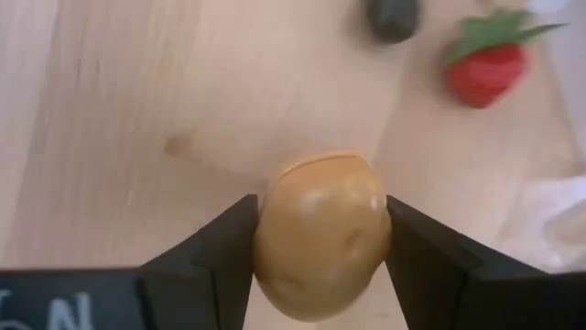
### Where in the image can you see the tan potato? Write "N/A" for anything that's not in the picture.
(x=321, y=234)

### How much extra distance from the camera does the point at (x=564, y=128) have compared with the point at (x=293, y=302)? (Unit: centimeters) A rough figure will do. Number only.
8

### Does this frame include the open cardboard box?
No.

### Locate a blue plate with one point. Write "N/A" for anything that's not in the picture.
N/A

